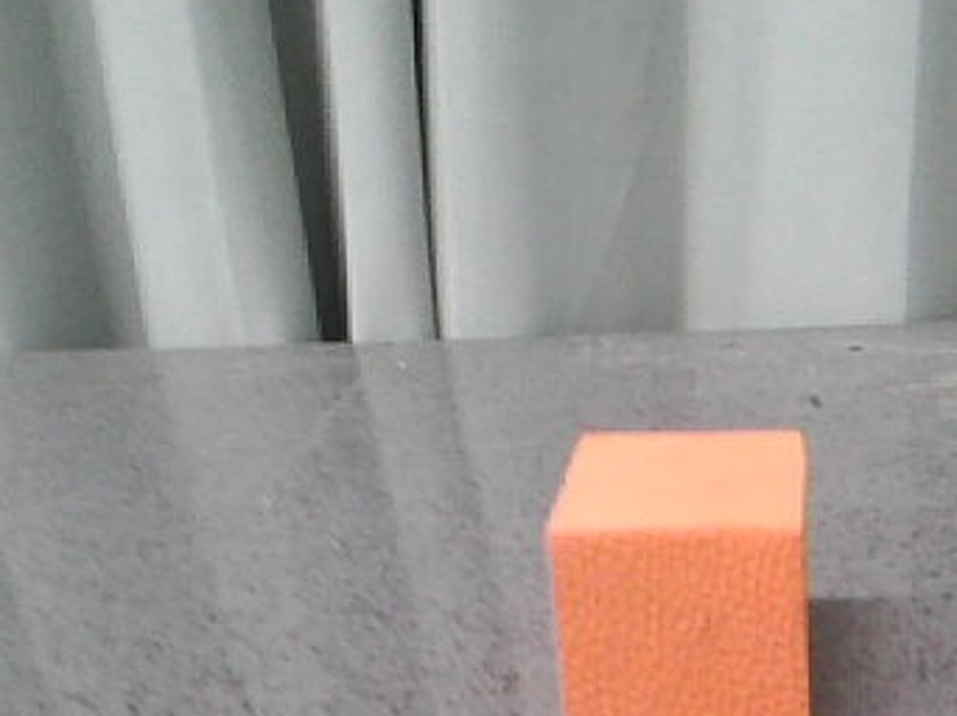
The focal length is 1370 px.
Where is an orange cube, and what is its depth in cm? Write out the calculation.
Pixel: (678, 527)
Opposite edges: (556, 592), (807, 590)
Apparent size = √((807 − 556)² + (592 − 590)²) = 251 px
Actual size ≈ 5.8 cm
Distance = focal length × actual size / apparent size = 1370 × 5.8 / 251 = 31.7 cm
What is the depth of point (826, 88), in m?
0.631
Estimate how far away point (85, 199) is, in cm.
70.5
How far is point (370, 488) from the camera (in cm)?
50.6
